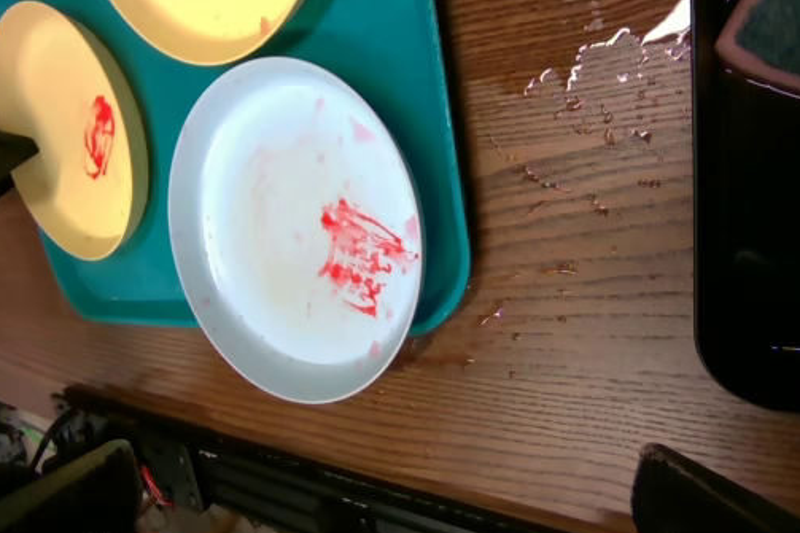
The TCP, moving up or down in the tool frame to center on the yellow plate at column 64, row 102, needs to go 3.2 centimetres up.
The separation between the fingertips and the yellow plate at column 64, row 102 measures 42.9 centimetres.
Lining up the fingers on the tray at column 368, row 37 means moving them 0.9 centimetres to the left and 7.5 centimetres up.
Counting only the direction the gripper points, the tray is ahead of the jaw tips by 20.4 centimetres.
